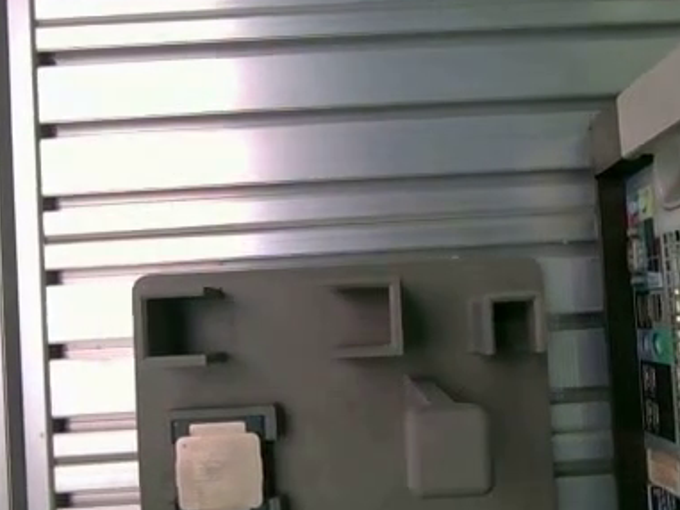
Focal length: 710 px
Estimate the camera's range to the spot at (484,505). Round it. 0.36 metres
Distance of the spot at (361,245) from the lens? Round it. 0.39 metres
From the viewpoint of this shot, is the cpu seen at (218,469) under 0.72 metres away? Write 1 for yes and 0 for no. 1
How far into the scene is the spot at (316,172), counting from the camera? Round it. 0.39 metres
